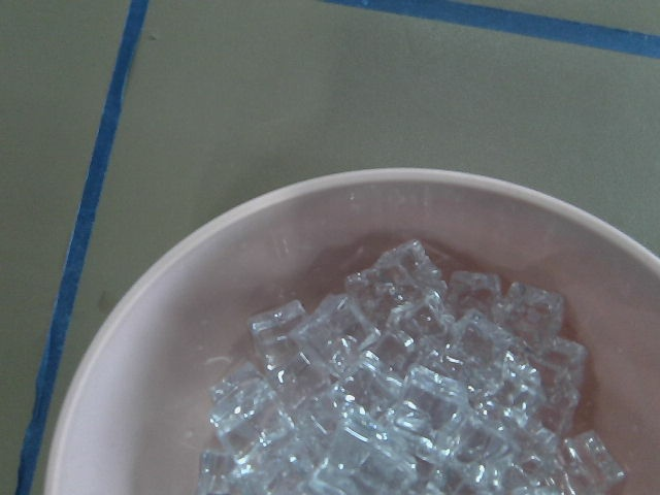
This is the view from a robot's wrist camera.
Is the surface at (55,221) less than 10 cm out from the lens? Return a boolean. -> False
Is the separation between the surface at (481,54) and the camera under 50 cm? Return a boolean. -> True
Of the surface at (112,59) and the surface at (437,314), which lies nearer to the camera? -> The surface at (437,314)
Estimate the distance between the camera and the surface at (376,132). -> About 22.6 cm
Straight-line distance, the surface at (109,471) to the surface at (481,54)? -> About 22.8 cm
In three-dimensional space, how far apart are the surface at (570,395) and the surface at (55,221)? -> About 25.0 cm
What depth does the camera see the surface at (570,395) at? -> About 17.3 cm
